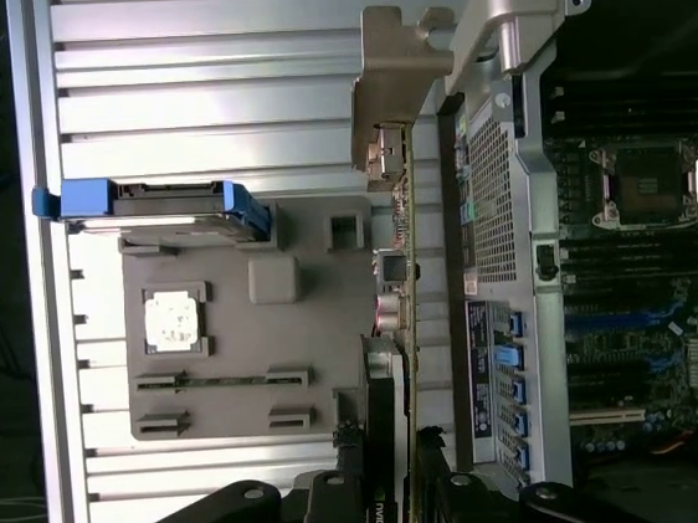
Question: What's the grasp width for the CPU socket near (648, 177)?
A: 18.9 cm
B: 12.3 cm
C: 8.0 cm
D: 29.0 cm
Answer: C

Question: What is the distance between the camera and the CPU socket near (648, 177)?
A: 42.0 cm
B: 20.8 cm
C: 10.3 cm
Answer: A

